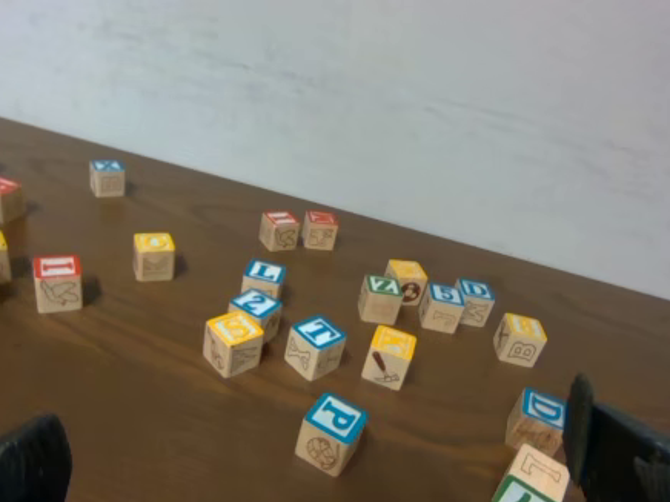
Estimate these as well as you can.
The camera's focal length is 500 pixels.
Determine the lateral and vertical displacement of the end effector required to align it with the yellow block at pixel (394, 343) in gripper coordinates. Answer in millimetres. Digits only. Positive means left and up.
(-58, -124)
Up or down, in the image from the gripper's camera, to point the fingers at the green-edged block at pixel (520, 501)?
down
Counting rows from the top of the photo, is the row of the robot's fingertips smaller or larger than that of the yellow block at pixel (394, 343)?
larger
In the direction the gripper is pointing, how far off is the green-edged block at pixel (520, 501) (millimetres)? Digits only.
134
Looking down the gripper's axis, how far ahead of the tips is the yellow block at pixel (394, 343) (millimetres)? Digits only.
237
